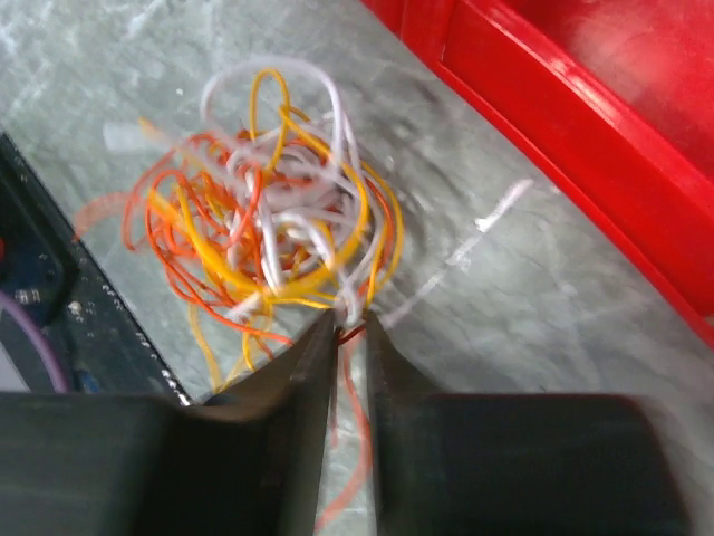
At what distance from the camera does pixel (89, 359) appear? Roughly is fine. 11 in
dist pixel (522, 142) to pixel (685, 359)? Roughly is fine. 3 in
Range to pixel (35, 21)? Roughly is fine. 10 in
